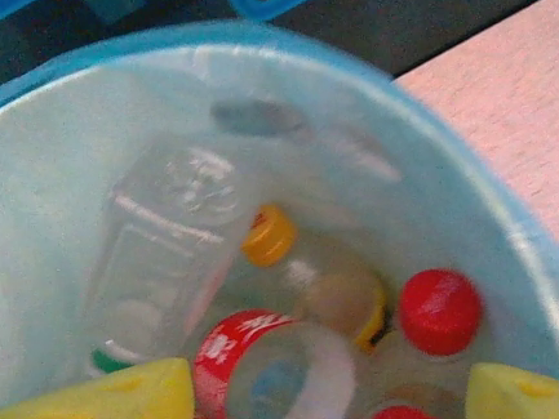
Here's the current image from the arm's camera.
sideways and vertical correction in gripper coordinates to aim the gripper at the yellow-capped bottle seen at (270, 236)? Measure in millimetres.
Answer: You'd move 29 millimeters left and 59 millimeters down.
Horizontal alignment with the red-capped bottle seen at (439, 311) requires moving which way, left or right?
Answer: Looks like right.
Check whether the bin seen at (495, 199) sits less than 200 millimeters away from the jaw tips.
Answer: yes
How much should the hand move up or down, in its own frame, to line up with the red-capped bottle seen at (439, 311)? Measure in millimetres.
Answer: Move 41 millimeters down.
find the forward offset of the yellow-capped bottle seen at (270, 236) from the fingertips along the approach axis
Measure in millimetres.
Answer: 154 millimeters more.
